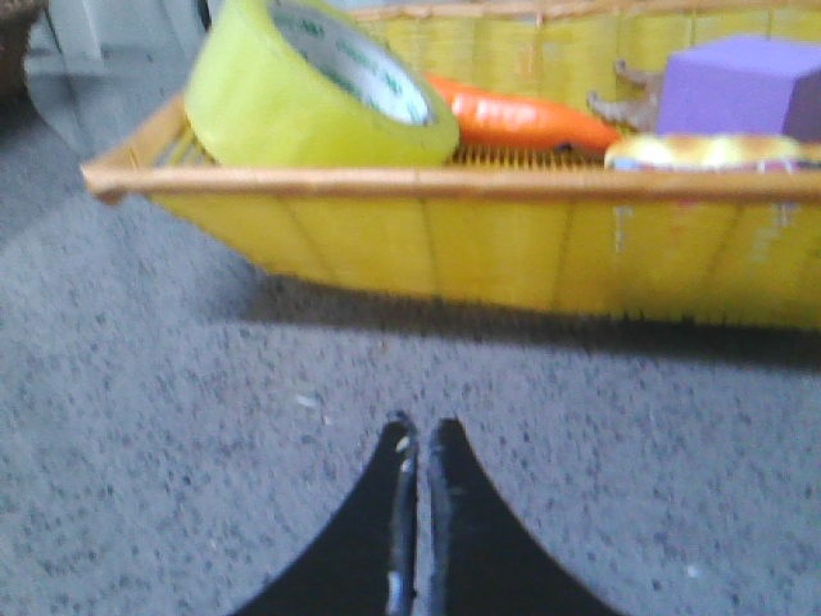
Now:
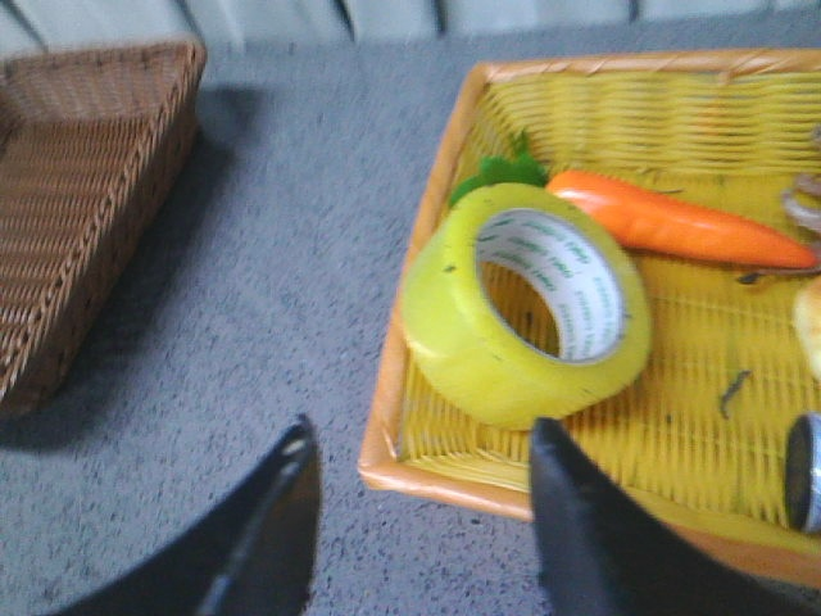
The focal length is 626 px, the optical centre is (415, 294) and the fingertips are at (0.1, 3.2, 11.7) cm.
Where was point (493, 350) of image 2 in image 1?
[272, 52]
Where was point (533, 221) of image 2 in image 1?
[344, 40]
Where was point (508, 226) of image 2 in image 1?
[321, 44]
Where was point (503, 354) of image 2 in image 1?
[282, 54]
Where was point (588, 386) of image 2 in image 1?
[383, 123]
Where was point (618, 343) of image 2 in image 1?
[423, 124]
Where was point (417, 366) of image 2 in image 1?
[192, 129]
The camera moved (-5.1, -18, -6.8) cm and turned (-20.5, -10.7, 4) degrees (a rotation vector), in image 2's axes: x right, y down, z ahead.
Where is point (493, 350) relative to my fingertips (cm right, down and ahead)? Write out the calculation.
In image 1: (272, 52)
Lens distortion: small
With the camera's turn undone = (272, 52) rotated by (20.5, 10.7, -4) degrees = (345, -238)
Disparity in y = -238 - 350 = -588 px
Pixels from centre = -238 - 294 = -532 px
Depth = (focal length × move down - pixels from centre × move ahead) / disparity = (626 × (-18) - (-532) × (-6.8)) / (-588) = (-11268 - 3617.6) / (-588) = -14885.6 / (-588) = 25.3 cm
Right of the camera = (x - centre x) × depth / focal length = (493 - 415) × 25.3 / 626 = 3.2 cm
Down from the camera = (y - centre y) × depth / focal length = (350 - 294) × 25.3 / 626 = 2.3 cm
Offset = (right, down, depth) - fingertips = (3.2, 2.3, 25.3) - (0.1, 3.2, 11.7) = (3.1, -0.9, 13.6) cm
Would closing now pinch that exact spot? no
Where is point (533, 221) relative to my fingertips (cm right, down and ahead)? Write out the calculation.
In image 1: (344, 40)
Lens distortion: small
With the camera's turn undone = (344, 40) rotated by (20.5, 10.7, -4) degrees = (428, -275)
Disparity in y = -275 - 221 = -496 px
Pixels from centre = -275 - 294 = -569 px
Depth = (focal length × move down - pixels from centre × move ahead) / disparity = (626 × (-18) - (-569) × (-6.8)) / (-496) = (-11268 - 3869.2) / (-496) = -15137.2 / (-496) = 30.5 cm
Right of the camera = (x - centre x) × depth / focal length = (533 - 415) × 30.5 / 626 = 5.7 cm
Down from the camera = (y - centre y) × depth / focal length = (221 - 294) × 30.5 / 626 = -3.6 cm
Offset = (right, down, depth) - fingertips = (5.7, -3.6, 30.5) - (0.1, 3.2, 11.7) = (5.6, -6.8, 18.8) cm
Would closing now pinch that exact spot? no
